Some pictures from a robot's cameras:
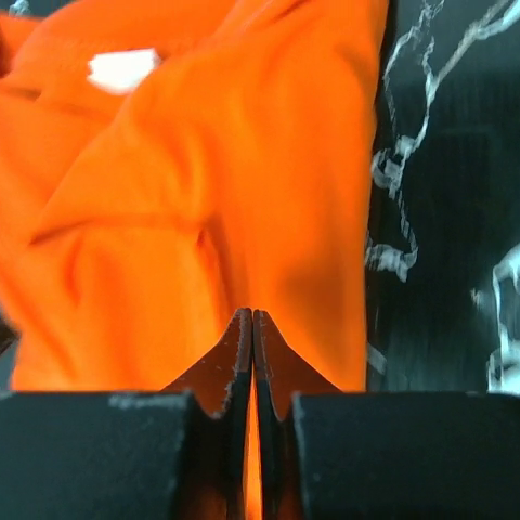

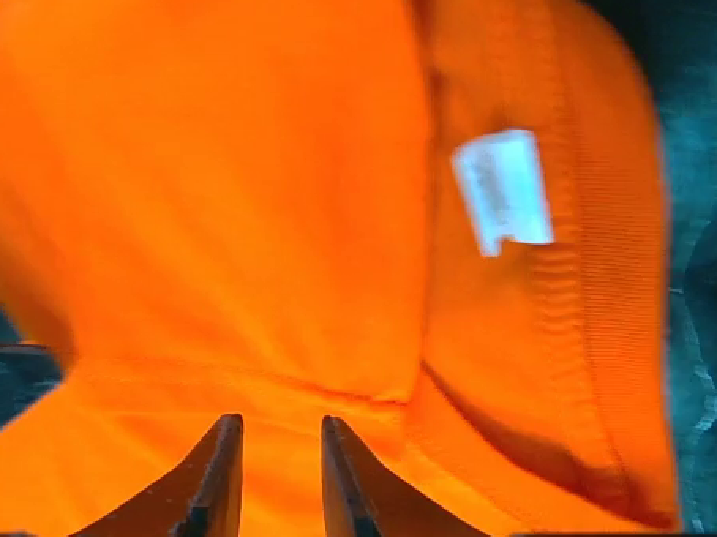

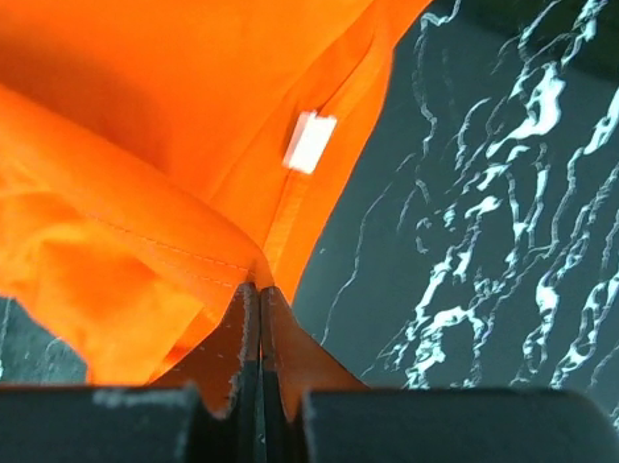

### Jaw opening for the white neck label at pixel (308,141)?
around 1.7 cm

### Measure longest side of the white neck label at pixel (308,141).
around 2.7 cm

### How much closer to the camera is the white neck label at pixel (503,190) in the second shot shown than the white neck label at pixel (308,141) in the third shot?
9.8 cm

